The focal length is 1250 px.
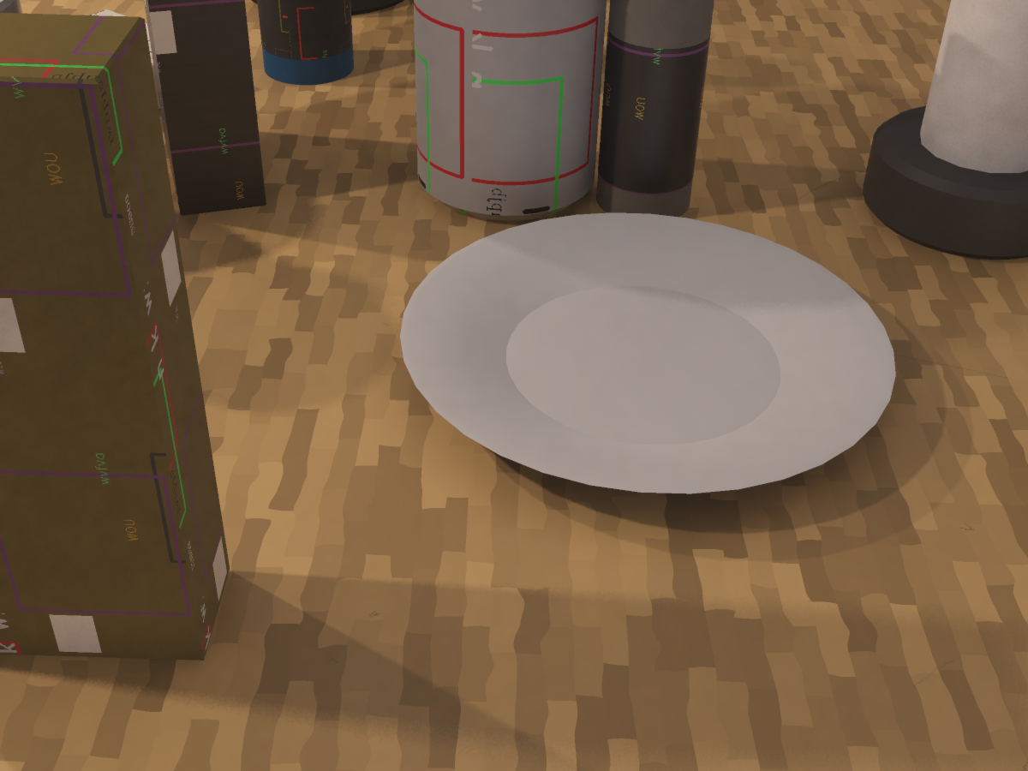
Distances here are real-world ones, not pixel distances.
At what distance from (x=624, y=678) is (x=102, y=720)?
150mm

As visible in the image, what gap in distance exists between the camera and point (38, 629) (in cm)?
36.5

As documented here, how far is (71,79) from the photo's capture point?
264mm

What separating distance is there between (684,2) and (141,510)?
327 mm

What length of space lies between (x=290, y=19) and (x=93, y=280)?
1.424 feet

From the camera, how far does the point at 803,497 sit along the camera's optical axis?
1.437 ft

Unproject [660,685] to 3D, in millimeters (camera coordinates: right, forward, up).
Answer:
(43, 369, -88)

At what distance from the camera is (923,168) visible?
56.8 centimetres

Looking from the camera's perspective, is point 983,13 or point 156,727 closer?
point 156,727

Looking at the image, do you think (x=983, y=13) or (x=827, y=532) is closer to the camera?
(x=827, y=532)

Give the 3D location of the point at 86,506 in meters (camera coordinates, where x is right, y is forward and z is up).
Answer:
(-0.114, 0.336, -0.032)

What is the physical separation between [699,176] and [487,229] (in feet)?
0.40

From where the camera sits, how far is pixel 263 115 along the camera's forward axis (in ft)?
2.23

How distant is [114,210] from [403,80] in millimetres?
459

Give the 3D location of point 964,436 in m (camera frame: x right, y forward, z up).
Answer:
(0.168, 0.468, -0.019)

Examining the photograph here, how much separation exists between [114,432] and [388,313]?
0.704 ft

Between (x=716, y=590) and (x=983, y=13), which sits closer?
(x=716, y=590)

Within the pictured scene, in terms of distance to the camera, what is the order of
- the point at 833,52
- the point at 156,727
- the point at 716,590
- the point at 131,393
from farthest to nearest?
the point at 833,52
the point at 716,590
the point at 156,727
the point at 131,393

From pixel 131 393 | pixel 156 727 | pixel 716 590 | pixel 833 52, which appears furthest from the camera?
pixel 833 52

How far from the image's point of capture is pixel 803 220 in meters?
0.60

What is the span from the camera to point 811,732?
357 mm

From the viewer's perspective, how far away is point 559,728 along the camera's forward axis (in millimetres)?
356

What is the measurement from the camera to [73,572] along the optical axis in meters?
0.35
